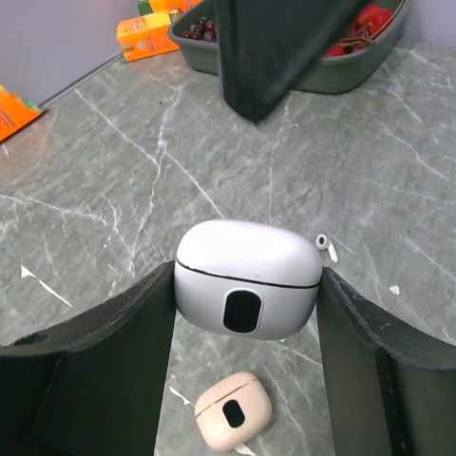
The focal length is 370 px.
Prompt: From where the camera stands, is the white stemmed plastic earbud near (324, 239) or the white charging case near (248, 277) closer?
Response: the white charging case

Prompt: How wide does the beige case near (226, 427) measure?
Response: The beige case near (226, 427): about 5.2 centimeters.

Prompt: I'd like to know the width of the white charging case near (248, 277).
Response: Maybe 5.0 centimeters.

